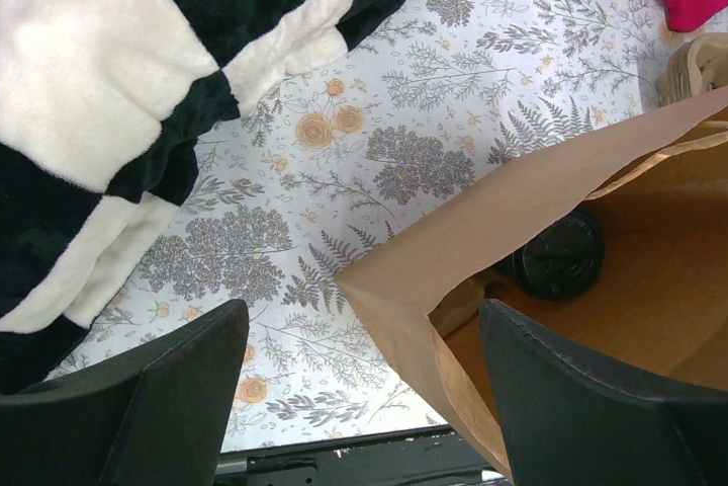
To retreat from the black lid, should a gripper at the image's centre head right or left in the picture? left
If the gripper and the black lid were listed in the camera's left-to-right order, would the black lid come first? no
